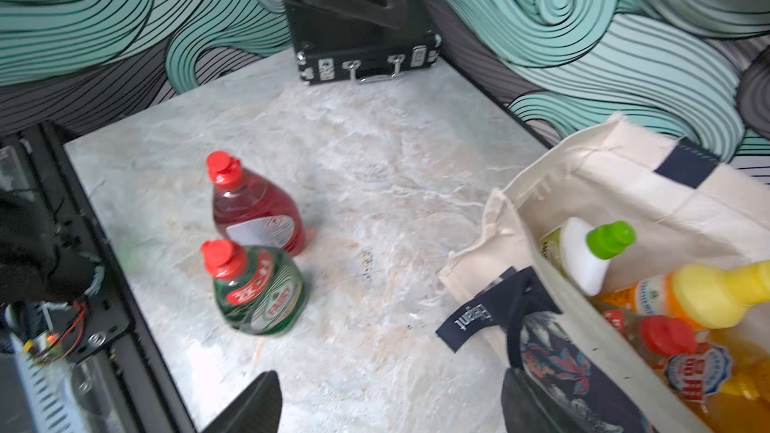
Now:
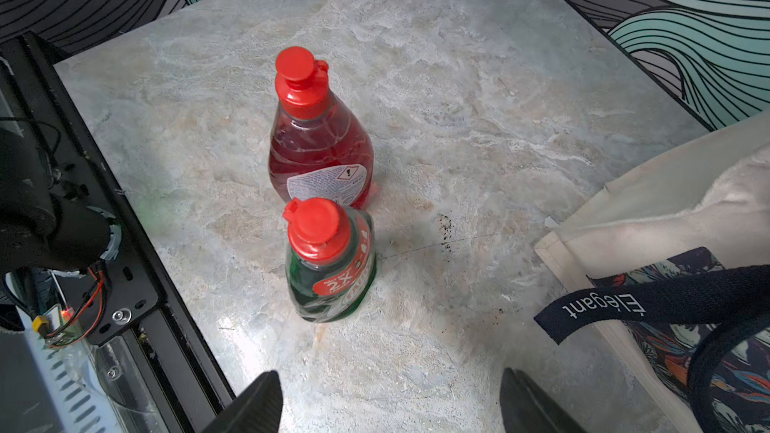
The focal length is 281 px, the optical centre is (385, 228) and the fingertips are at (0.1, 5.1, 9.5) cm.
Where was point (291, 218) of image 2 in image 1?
[204, 250]
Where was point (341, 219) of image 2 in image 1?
[235, 250]
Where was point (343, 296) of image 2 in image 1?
[260, 309]
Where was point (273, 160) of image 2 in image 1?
[215, 215]
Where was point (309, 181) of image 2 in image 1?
[243, 229]
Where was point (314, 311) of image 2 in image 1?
[234, 320]
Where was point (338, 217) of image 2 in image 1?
[232, 248]
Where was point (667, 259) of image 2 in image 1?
[499, 276]
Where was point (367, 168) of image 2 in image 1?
[293, 218]
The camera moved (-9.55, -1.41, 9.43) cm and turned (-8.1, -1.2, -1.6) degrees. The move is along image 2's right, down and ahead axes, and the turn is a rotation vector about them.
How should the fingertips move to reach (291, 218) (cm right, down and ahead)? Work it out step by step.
Match in image 1: (204, 250)
Lens distortion: small
Corrected for the turn = (204, 250) rotated by (8.1, 1.2, 1.6) degrees = (212, 205)
Shift in x = 212 − 291 = -79 px
Pixels from centre = 212 − 385 = -173 px
Depth = (focal length × move right − pixels from centre × move ahead) ÷ shift = (281 × (-9.55) − (-173) × 9.43) ÷ (-79) = (-2683.55 − (-1631.39)) ÷ (-79) = -1052.16 ÷ (-79) = 13.3 cm
Right of the camera = (x − centre x) × depth ÷ focal length = (291 − 385) × 13.3 ÷ 281 = -4.4 cm
Down from the camera = (y − centre y) × depth ÷ focal length = (218 − 228) × 13.3 ÷ 281 = -0.5 cm
From the fingertips = (right, down, depth) − fingertips = (-4.4, -0.5, 13.3) − (0.1, 5.1, 9.5) = (-4.5, -5.6, 3.8) cm
Would closing now pinch that exact spot? no
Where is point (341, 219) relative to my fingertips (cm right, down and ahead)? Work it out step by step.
Match in image 1: (235, 250)
Lens distortion: small
Corrected for the turn = (235, 250) rotated by (8.1, 1.2, 1.6) degrees = (242, 206)
Shift in x = 242 − 341 = -99 px
Pixels from centre = 242 − 385 = -143 px
Depth = (focal length × move right − pixels from centre × move ahead) ÷ shift = (281 × (-9.55) − (-143) × 9.43) ÷ (-99) = (-2683.55 − (-1348.49)) ÷ (-99) = -1335.06 ÷ (-99) = 13.5 cm
Right of the camera = (x − centre x) × depth ÷ focal length = (341 − 385) × 13.5 ÷ 281 = -2.1 cm
Down from the camera = (y − centre y) × depth ÷ focal length = (219 − 228) × 13.5 ÷ 281 = -0.4 cm
From the fingertips = (right, down, depth) − fingertips = (-2.1, -0.4, 13.5) − (0.1, 5.1, 9.5) = (-2.2, -5.5, 4.0) cm
Would closing now pinch that exact spot? no
